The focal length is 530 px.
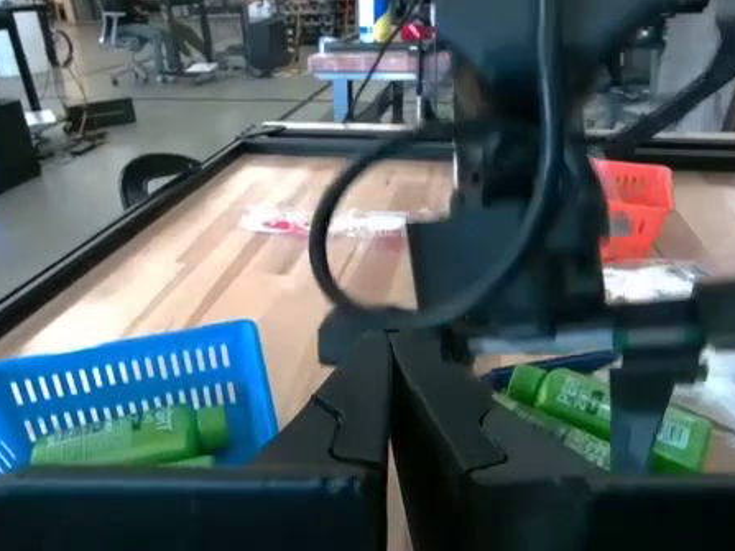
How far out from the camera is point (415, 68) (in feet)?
5.688

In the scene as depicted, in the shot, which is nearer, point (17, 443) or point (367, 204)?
point (17, 443)

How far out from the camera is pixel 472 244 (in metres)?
0.172

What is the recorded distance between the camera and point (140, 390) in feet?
0.962

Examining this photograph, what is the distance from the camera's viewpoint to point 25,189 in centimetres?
312.0

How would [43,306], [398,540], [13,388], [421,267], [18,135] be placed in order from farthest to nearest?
[18,135] → [43,306] → [13,388] → [398,540] → [421,267]

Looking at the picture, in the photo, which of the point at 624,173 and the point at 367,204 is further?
the point at 367,204

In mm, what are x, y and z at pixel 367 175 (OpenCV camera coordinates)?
(-1, -131, 697)

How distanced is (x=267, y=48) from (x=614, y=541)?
17.098 feet

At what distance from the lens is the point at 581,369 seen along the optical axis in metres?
0.340

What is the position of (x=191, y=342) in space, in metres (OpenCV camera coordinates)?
(-0.100, 0.038, 0.297)

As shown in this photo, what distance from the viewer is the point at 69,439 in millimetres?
265

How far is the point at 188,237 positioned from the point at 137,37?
490.2 cm

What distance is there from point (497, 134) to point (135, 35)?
525.9cm

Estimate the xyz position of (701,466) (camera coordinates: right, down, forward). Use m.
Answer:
(0.161, 0.092, 0.265)

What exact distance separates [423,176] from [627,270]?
12.20 inches

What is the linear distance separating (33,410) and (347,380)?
274 millimetres

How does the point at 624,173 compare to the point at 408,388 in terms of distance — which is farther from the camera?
the point at 624,173

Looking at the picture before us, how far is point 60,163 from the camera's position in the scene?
3.547 meters

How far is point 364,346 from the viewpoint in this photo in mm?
96

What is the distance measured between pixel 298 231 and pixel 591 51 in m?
0.410

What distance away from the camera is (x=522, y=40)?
16.3 centimetres

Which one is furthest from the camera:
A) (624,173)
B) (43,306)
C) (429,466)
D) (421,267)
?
(624,173)
